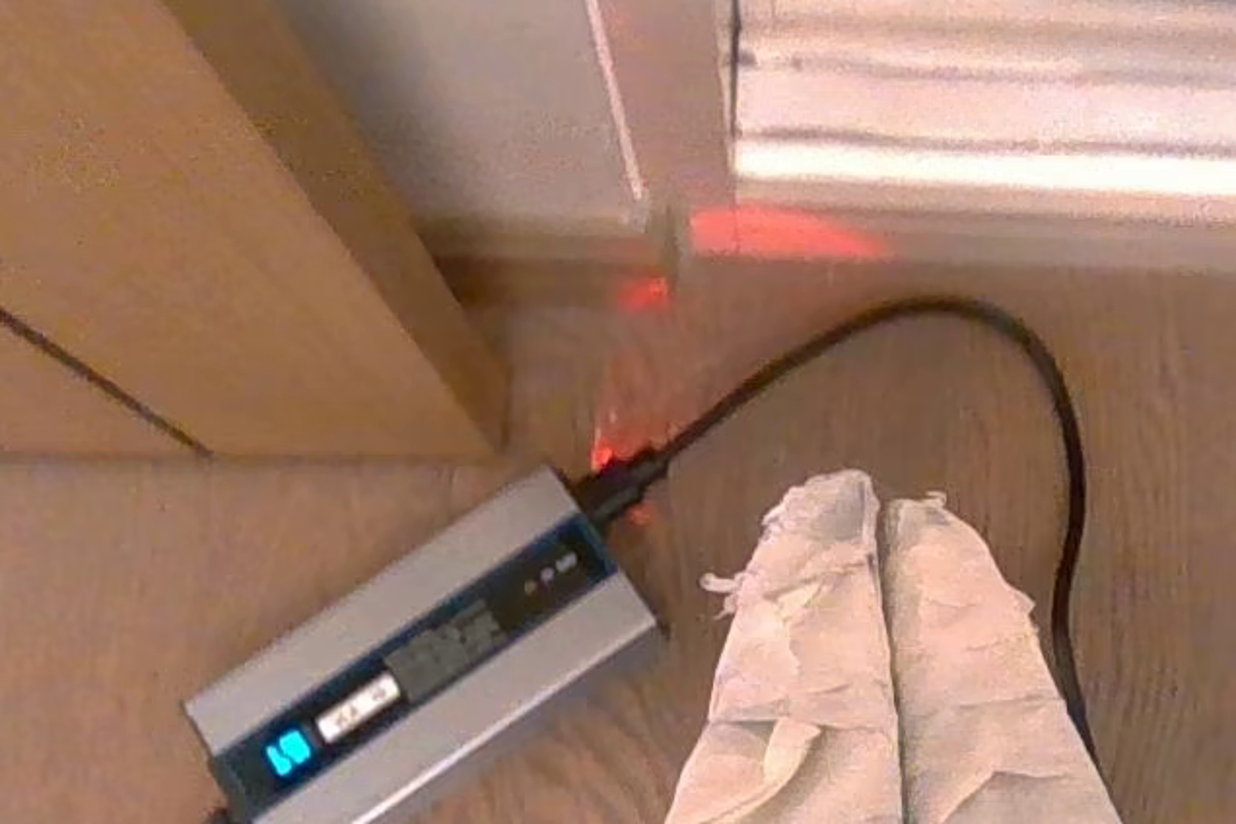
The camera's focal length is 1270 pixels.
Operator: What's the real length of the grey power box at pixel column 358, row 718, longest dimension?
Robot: 21.1 centimeters.
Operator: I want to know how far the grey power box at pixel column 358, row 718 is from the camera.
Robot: 59.5 centimeters.
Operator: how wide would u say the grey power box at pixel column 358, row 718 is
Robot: 10.3 centimeters.
